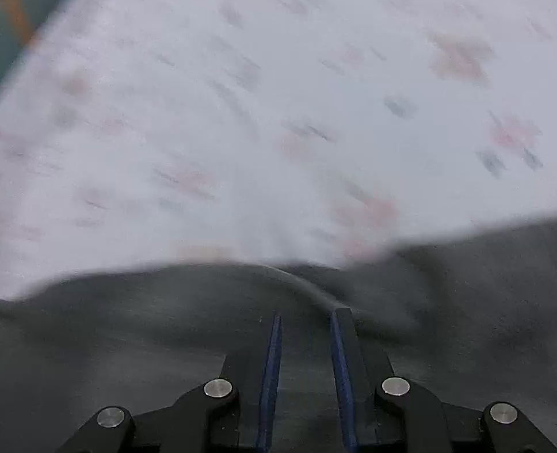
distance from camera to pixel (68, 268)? About 0.250m.
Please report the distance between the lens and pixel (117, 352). About 0.176m.
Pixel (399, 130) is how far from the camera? About 0.202m.
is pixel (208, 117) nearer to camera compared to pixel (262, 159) No.
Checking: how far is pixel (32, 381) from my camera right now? About 0.186m.
